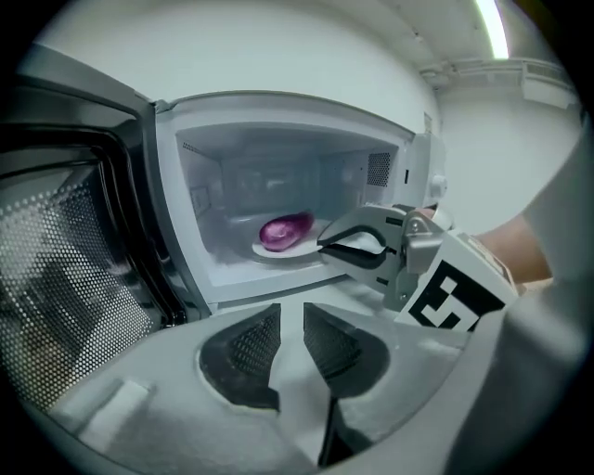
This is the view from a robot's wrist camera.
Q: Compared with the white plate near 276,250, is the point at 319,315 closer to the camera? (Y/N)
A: Y
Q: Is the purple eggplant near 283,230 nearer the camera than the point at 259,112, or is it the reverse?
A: The point at 259,112
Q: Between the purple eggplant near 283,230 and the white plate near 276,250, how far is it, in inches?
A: Roughly 1.2in
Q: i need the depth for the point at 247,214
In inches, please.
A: Roughly 15.9in
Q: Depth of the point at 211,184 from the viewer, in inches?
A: Roughly 11.6in
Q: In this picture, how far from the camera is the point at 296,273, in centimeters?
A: Roughly 19.3cm
